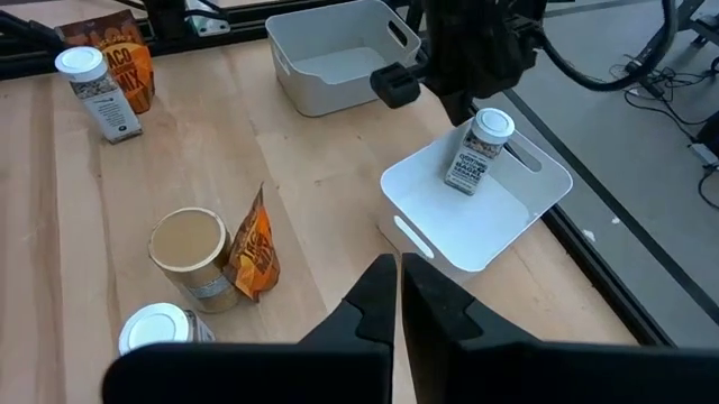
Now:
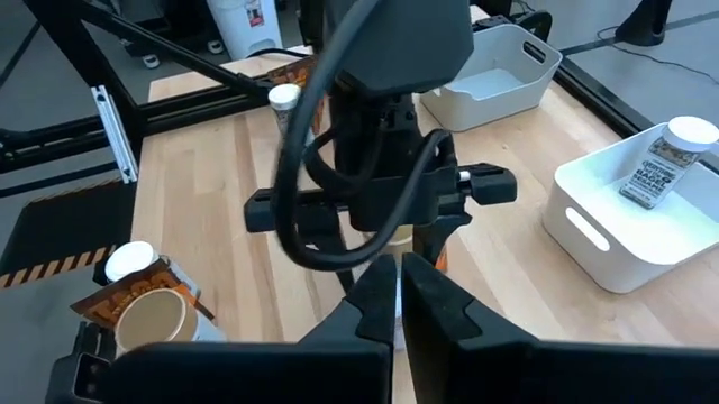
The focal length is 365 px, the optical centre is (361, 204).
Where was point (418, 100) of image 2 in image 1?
[274, 76]
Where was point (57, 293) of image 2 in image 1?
out of view
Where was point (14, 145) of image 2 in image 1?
out of view
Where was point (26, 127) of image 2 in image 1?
out of view
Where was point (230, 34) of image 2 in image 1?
out of view
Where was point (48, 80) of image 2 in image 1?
out of view
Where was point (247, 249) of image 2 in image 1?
[30, 259]
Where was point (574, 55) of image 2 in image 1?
hidden
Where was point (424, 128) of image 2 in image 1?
[275, 110]
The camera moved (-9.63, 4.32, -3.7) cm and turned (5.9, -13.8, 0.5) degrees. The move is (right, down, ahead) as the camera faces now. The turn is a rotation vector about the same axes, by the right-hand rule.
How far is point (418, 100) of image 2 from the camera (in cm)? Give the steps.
Match in image 1: (274, 76)
Lens distortion: small
Without the rotation = (274, 76) rotated by (-5.9, 13.8, -0.5) degrees = (364, 120)
Parallax in x = 364 - 418 = -54 px
Pixels from centre = 364 - 361 = 3 px
Depth = (focal length · move right - pixels from centre · move ahead) / parallax = (365 · (-9.63) - 3 · (-3.7)) / (-54) = (-3514.95 - (-11.1)) / (-54) = -3503.85 / (-54) = 64.9 cm
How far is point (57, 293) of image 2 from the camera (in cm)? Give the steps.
Match in image 1: out of view, so can't triangulate
Estimated depth ≈ 140.6 cm
